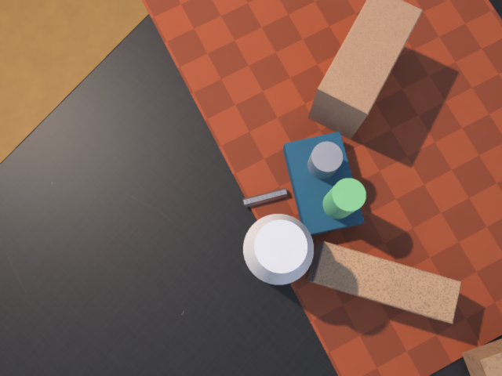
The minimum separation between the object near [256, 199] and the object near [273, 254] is 1.7 centimeters.
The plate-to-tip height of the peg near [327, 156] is 2.5 centimeters.
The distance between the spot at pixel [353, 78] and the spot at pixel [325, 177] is 7.1 centimeters.
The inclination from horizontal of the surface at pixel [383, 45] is 0 degrees.
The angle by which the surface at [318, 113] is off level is 90 degrees.
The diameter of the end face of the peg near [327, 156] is 2.1 centimeters.
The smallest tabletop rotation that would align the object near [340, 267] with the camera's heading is 70 degrees.
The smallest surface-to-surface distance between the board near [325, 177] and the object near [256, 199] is 0.5 centimeters.
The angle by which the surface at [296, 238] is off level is 0 degrees.
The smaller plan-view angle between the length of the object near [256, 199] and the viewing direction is 79 degrees.
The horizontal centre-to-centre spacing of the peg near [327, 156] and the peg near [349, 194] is 3.1 centimeters.
